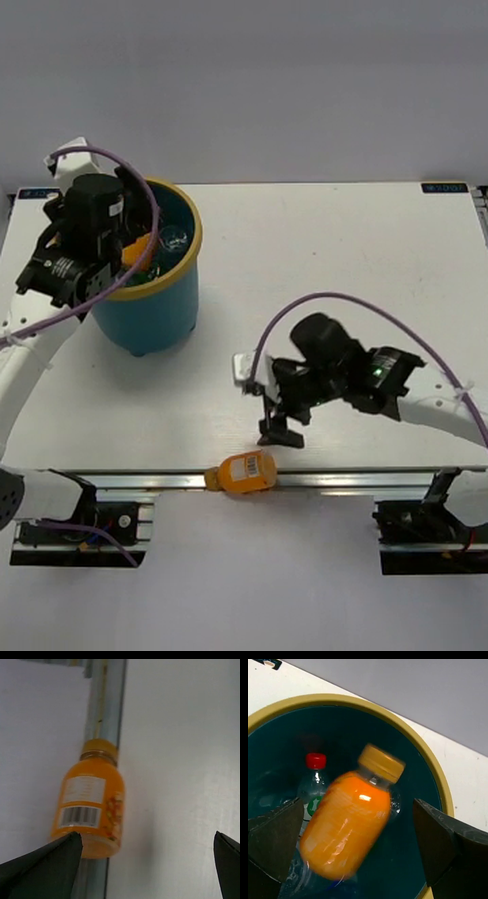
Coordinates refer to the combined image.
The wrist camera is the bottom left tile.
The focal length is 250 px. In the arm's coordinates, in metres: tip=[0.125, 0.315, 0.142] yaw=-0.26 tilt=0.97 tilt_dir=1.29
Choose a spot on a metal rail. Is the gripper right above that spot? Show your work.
Metal rail: pixel (107, 692)
Where the gripper would land: (148, 833)
Offset right in the picture ~ -0.048 m
Offset up in the picture ~ 0.160 m
Picture right, in the arm's axes = (cos(yaw), sin(yaw)) = (cos(-0.26), sin(-0.26)) = (0.966, -0.257)
Picture up, in the arm's axes = (-sin(yaw), cos(yaw)) = (0.257, 0.966)
Move = offset right * picture right + offset up * picture up = -0.048 * (0.966, -0.257) + 0.160 * (0.257, 0.966) = (-0.005, 0.167) m
Target = tip + move = (0.125, 0.315) + (-0.005, 0.167) = (0.120, 0.482) m
Distance to move = sqrt((-0.005)**2 + 0.167**2) = 0.167 m
Lined up (within 0.02 m)? 0.167 >= 0.02, so no
